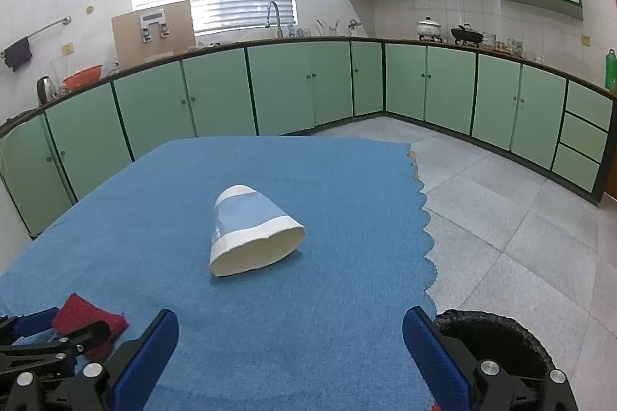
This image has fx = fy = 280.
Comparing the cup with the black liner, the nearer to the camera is the cup.
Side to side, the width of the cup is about eight centimetres.
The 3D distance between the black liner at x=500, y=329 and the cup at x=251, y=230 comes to forty-five centimetres.
